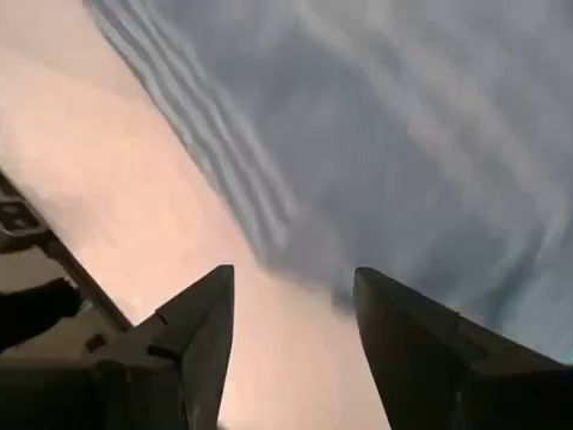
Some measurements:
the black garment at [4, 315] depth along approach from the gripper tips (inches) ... 8.4
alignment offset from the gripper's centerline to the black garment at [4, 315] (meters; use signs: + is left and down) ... (0.250, 0.161)
